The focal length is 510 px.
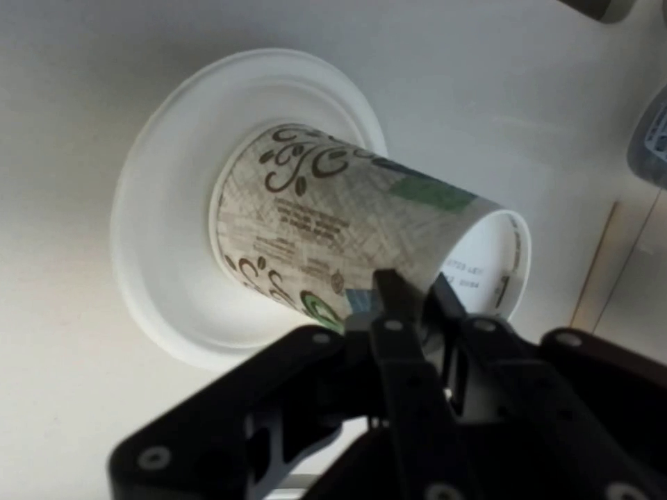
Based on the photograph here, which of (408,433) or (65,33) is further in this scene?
(65,33)

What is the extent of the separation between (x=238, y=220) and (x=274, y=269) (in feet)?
0.091

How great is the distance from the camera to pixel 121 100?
220 millimetres

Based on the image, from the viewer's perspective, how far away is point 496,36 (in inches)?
11.14

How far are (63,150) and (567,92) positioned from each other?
0.926 feet

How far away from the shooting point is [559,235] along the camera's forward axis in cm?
35.6

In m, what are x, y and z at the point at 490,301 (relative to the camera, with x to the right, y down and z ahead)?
(0.060, 0.020, 0.199)

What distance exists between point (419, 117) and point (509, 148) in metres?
0.068

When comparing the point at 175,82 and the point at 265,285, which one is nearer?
the point at 265,285

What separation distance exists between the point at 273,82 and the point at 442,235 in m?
0.121

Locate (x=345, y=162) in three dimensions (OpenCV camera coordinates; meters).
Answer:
(0.004, -0.033, 0.191)

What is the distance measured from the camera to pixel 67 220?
0.228m

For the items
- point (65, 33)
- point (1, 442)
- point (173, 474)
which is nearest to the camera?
point (173, 474)

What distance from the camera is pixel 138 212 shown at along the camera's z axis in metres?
0.231

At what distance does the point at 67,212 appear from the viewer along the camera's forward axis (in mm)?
227

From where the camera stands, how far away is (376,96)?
0.268 meters

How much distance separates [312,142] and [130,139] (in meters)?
0.084

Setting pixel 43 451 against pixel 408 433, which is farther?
pixel 43 451

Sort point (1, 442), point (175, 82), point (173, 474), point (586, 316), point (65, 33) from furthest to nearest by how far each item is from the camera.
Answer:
point (586, 316) → point (1, 442) → point (175, 82) → point (65, 33) → point (173, 474)

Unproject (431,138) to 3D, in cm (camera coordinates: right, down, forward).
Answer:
(5.5, -6.3, 28.9)

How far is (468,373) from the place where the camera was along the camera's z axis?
12.2 cm

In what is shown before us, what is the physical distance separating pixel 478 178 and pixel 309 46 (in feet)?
0.431

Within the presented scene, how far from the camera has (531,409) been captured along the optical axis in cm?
9.1
